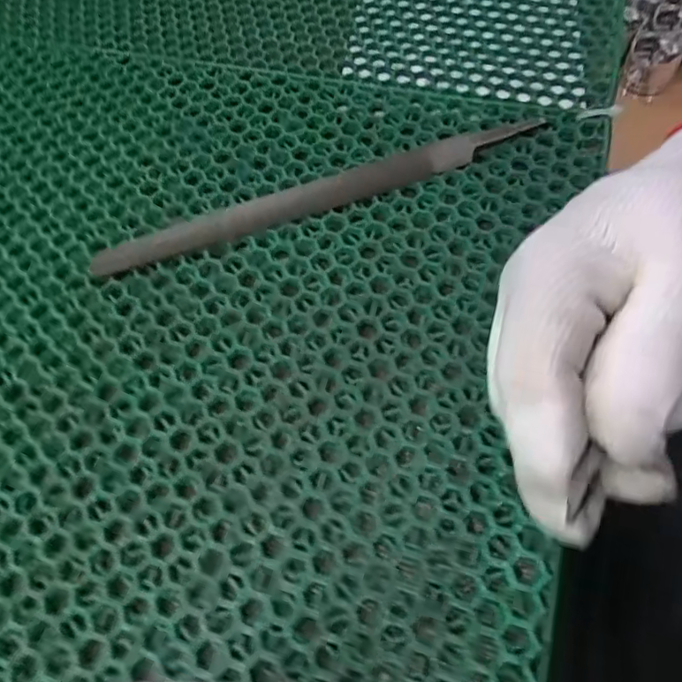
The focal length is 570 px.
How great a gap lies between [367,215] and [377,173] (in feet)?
0.086

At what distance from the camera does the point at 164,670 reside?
20.5 centimetres

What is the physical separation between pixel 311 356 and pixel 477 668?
136 millimetres

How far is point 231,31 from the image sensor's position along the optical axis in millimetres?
365

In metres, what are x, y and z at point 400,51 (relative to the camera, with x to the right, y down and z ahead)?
(0.036, -0.175, 0.344)

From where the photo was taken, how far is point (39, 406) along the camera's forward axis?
0.832 ft

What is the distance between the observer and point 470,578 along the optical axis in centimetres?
21.3

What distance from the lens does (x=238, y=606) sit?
0.213 metres

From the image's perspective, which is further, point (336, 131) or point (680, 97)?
point (680, 97)

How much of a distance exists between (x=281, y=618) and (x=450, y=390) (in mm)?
113

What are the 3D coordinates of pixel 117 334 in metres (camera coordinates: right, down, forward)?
(-0.105, -0.003, 0.268)

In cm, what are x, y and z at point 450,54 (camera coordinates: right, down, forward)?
(6.6, -17.2, 34.1)

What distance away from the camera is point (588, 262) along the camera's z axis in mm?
159

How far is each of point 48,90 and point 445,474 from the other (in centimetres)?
32.6

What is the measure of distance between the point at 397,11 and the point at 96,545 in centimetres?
35.1

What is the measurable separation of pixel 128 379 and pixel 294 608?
0.122 metres

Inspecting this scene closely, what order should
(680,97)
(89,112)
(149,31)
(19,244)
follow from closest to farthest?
(19,244), (89,112), (149,31), (680,97)

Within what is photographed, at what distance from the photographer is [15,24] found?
0.383 metres

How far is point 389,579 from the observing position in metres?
0.217

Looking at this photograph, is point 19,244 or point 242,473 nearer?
point 242,473

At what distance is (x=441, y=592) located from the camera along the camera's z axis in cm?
21.1

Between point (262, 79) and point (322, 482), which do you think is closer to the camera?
point (322, 482)

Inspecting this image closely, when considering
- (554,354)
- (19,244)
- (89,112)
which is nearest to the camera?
(554,354)
